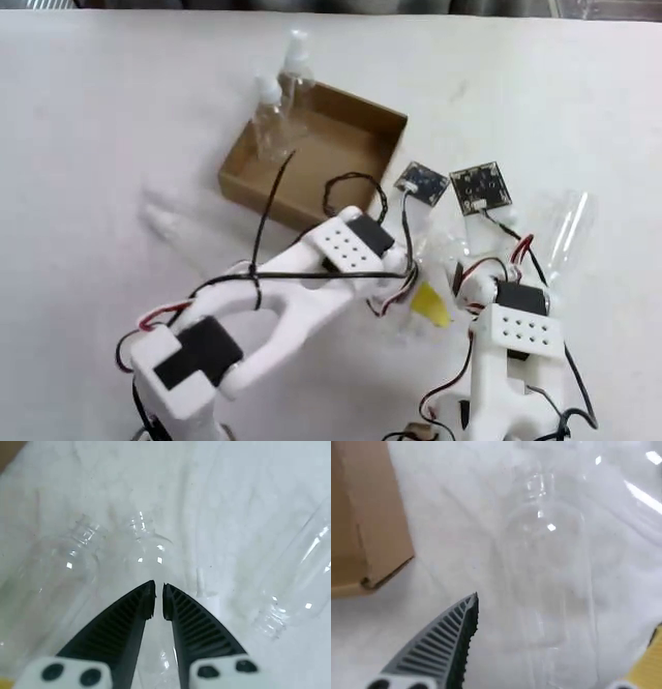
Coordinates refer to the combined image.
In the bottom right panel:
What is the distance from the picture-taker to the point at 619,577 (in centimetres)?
13.1

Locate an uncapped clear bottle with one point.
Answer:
(550, 555)

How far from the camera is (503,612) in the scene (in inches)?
5.35

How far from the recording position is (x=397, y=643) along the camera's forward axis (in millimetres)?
141

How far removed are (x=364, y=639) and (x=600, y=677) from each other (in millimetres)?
150

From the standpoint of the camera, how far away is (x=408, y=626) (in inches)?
5.36

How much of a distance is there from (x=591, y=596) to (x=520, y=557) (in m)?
0.048

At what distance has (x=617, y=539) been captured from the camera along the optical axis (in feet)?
0.406

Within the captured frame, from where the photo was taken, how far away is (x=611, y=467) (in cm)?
11.2

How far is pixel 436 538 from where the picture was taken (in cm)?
12.2

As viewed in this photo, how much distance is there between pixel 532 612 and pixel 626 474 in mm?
85

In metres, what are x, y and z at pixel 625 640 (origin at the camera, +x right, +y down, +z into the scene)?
(0.082, 0.047, 0.143)

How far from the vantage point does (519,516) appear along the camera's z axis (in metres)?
0.119

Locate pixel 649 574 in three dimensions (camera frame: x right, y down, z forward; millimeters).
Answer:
(87, 6, 130)

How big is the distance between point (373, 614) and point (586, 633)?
12.6cm
